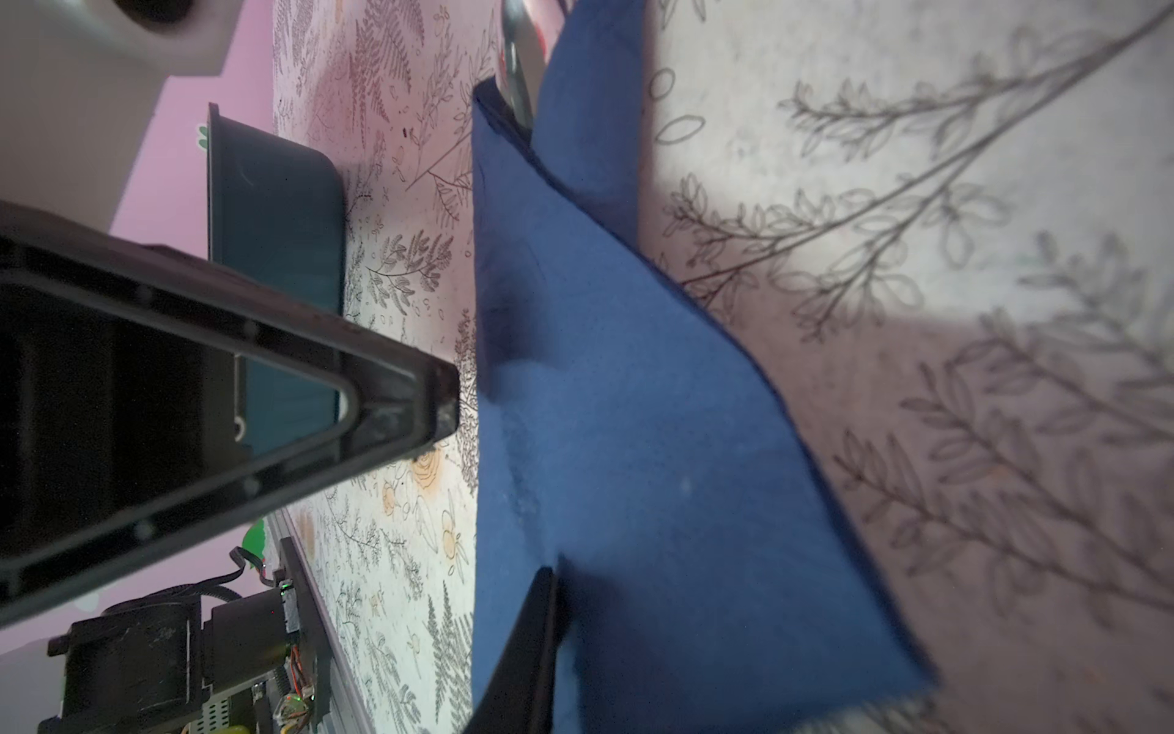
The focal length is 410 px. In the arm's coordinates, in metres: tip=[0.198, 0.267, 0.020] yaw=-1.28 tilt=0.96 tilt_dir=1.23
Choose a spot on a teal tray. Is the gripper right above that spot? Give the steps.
Teal tray: at (280, 210)
Where the gripper would land: (576, 593)
Gap right in the picture ≈ -0.218 m
Gap up in the picture ≈ 0.136 m
Picture right, in the arm's axes = (cos(yaw), sin(yaw)) = (cos(-1.28), sin(-1.28)) = (0.287, -0.958)
Picture up, in the arm's axes = (-sin(yaw), cos(yaw)) = (0.958, 0.287)
Move = gap right × picture right + gap up × picture up = -0.218 × (0.287, -0.958) + 0.136 × (0.958, 0.287) = (0.068, 0.248) m
Target = tip + move = (0.198, 0.267) + (0.068, 0.248) = (0.266, 0.515) m
Length of the move = √(0.068² + 0.248²) = 0.257 m
Lined up (within 0.02 m)? 0.257 ≥ 0.02, so no
